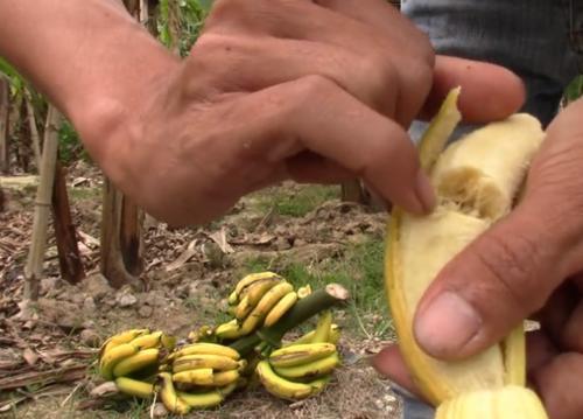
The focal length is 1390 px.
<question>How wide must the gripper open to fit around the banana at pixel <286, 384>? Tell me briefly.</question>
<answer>Probably around 0.04 meters.</answer>
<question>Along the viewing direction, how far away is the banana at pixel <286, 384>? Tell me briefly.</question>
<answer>2.80 meters, roughly.</answer>
